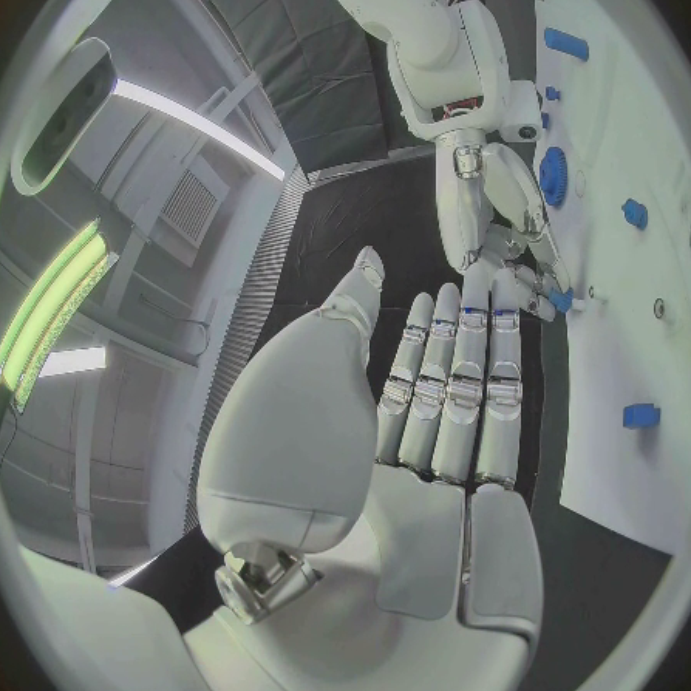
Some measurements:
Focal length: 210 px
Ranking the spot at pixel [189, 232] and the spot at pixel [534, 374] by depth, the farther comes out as the spot at pixel [189, 232].
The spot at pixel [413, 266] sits seventy-nine centimetres from the camera.
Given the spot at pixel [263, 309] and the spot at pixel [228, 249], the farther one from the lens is the spot at pixel [228, 249].
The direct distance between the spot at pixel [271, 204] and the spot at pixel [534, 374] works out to two hundred five centimetres.
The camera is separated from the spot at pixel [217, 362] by one hundred fifty-eight centimetres.
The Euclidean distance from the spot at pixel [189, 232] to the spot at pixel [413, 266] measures two hundred nineteen centimetres.
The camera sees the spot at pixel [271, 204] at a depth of one hundred sixty-nine centimetres.
